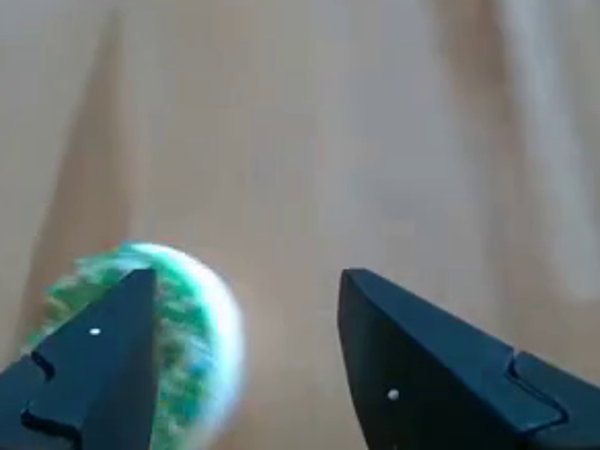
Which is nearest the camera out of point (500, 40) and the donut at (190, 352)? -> The donut at (190, 352)
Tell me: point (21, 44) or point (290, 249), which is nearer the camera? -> Point (290, 249)
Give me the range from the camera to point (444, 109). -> 15.7 centimetres
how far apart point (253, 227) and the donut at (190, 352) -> 3.7 centimetres
